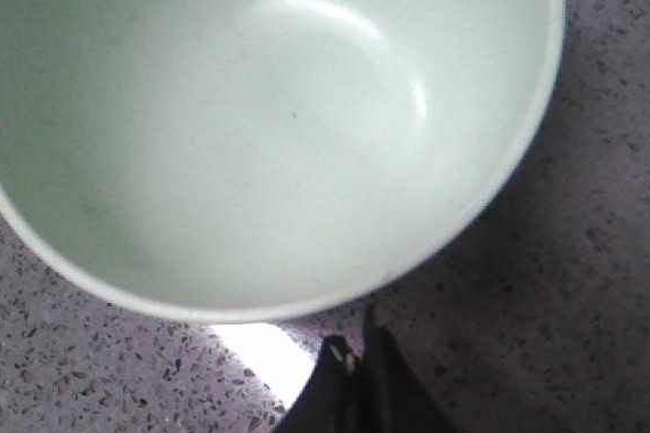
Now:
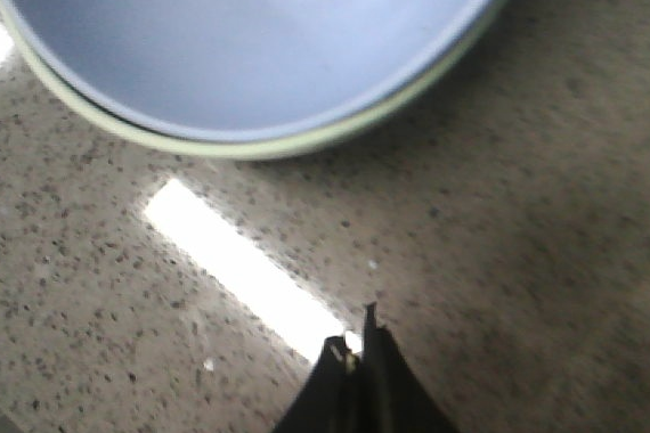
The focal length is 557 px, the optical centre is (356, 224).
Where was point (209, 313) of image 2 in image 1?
out of view
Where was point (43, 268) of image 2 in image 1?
[2, 394]
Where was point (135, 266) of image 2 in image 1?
[100, 401]
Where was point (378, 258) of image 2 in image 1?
hidden
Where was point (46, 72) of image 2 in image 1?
[12, 210]
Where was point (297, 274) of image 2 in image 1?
hidden
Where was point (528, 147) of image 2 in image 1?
[548, 301]
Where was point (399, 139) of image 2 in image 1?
[405, 280]
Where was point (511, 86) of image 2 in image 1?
[530, 230]
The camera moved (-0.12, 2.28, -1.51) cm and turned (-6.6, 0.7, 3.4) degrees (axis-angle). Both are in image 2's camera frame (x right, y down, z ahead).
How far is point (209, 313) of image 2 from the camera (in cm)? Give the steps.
Same point in image 1: out of view, so can't triangulate
Depth ~ 17.4 cm
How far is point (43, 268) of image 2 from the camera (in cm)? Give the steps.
Same point in image 1: (2, 394)
Lens distortion: small
Corrected for the turn = (2, 394) rotated by (6.6, -0.7, -3.4) degrees = (12, 347)
Parallax in y = 347 - 268 = 79 px
Pixels from centre = 347 - 224 = 123 px
Depth = (focal length * move down - pixels from centre * move ahead) / parallax = (557 * 2.28 - 123 * (-1.51)) / 79 = (1269.96 - (-185.73)) / 79 = 1455.69 / 79 = 18.4 cm
